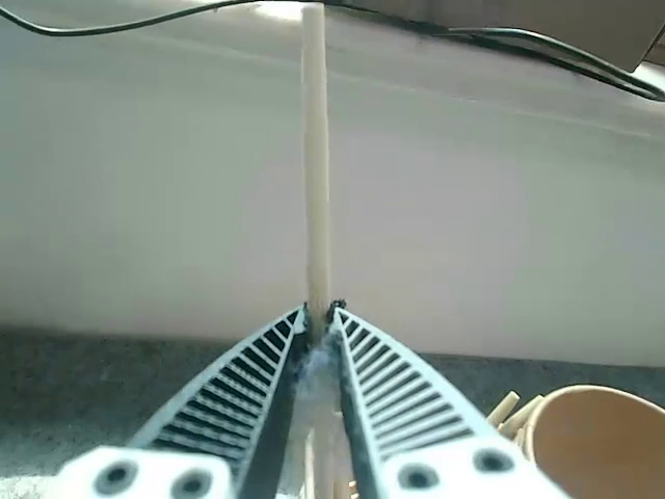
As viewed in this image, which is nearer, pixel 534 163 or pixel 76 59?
pixel 76 59

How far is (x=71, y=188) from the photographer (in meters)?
0.288

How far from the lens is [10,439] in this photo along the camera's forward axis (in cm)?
30.0

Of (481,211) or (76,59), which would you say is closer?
(76,59)

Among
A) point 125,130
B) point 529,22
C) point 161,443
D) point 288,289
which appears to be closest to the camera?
point 161,443

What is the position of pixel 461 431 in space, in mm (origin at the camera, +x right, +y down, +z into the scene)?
(23, 33, 85)

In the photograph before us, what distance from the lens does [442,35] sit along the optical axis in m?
0.229

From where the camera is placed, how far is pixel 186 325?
378mm

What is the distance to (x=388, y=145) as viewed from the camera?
28.3 centimetres

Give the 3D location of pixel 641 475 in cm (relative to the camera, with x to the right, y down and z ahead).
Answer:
(12.0, 8.8, 18.1)

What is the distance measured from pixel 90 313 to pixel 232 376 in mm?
304

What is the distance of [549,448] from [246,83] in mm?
220

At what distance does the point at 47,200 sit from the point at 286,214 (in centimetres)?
14.7

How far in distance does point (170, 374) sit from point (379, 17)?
29.0cm

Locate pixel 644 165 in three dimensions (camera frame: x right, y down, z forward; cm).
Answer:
(20.0, -5.3, 30.1)

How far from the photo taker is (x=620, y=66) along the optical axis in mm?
241

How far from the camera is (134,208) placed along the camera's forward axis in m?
0.302

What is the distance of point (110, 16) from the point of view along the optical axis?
200mm

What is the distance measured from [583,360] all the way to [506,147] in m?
0.277

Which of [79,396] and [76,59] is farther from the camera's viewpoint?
[79,396]

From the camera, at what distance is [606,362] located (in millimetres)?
464

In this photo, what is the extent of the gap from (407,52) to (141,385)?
0.293 metres

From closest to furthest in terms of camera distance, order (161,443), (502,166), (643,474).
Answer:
(161,443) < (643,474) < (502,166)
